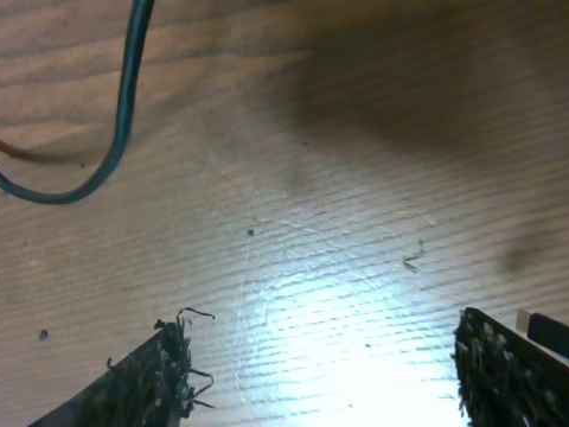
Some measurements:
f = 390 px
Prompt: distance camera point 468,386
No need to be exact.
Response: The camera is 7 cm from point 468,386.

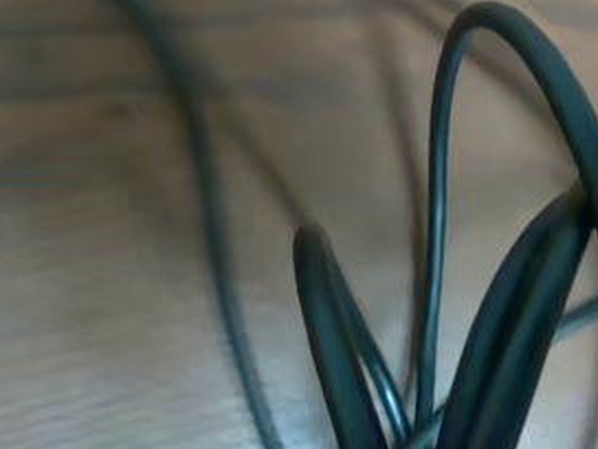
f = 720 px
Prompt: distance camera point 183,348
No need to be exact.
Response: The camera is 19 cm from point 183,348.

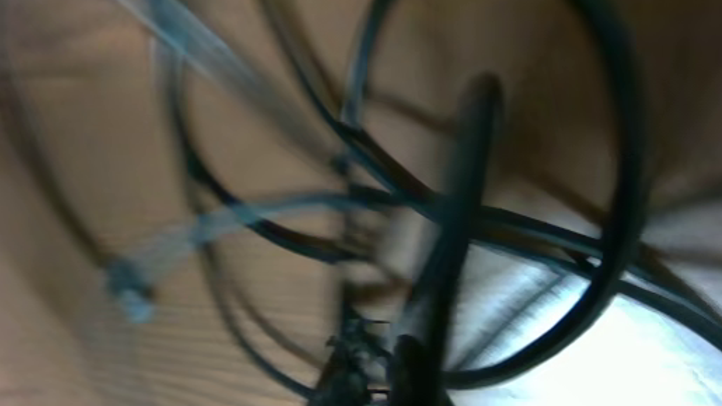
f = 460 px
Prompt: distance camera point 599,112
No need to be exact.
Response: The camera is 12 cm from point 599,112.

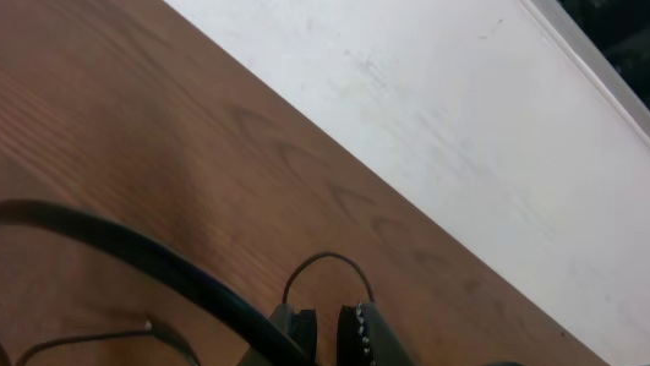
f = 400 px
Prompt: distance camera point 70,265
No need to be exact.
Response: The camera is 37 cm from point 70,265.

